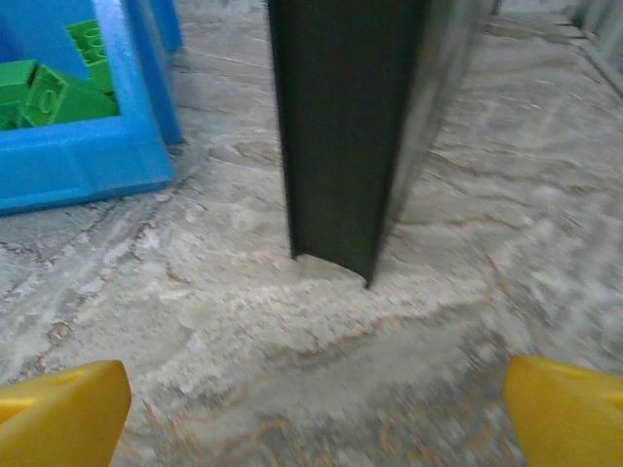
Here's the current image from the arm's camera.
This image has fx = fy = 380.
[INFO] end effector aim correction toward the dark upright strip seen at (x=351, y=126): 1.2 centimetres right, 5.1 centimetres up
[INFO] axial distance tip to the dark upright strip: 5.7 centimetres
